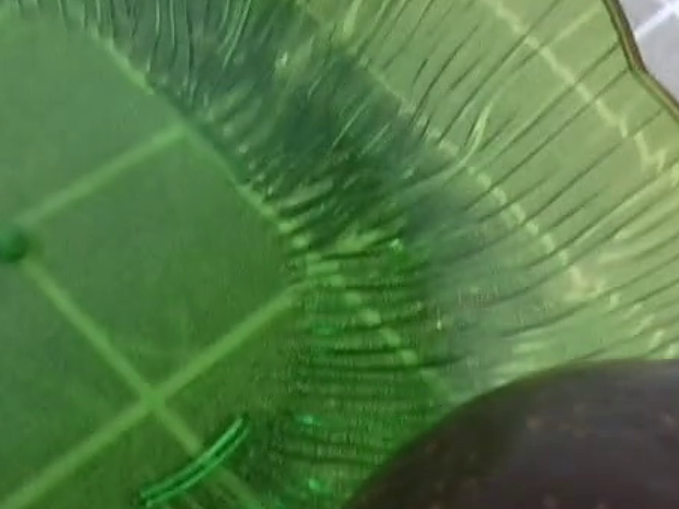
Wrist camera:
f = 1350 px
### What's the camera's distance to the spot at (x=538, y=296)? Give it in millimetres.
260 mm

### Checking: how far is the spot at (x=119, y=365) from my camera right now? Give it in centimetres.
23.6 cm

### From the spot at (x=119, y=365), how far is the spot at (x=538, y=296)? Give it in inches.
3.1 in

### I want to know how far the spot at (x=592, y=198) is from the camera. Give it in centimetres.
26.6 cm

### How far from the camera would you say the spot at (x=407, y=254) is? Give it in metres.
0.270 m

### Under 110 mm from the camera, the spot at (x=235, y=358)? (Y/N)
N

